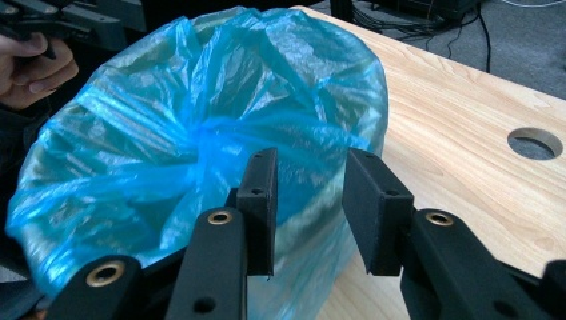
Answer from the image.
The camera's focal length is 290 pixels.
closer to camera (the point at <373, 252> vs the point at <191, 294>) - the point at <191, 294>
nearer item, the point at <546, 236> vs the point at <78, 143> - the point at <78, 143>
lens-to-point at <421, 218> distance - 6.9 centimetres
